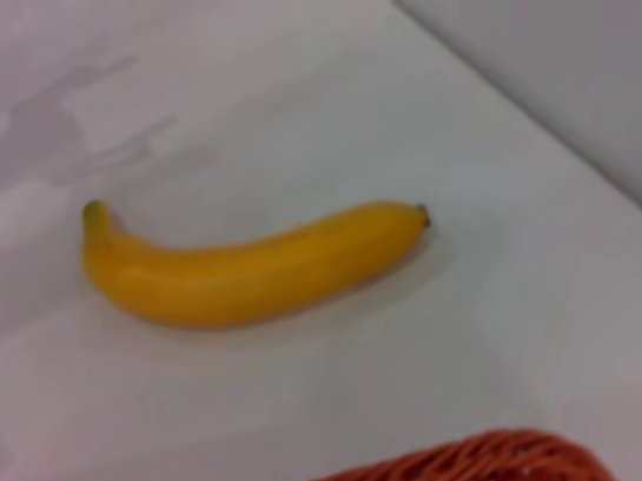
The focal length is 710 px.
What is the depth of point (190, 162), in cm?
43.6
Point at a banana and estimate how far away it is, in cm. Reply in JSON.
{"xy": [247, 275], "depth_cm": 34.8}
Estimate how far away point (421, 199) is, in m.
0.42
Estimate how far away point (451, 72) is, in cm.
47.7
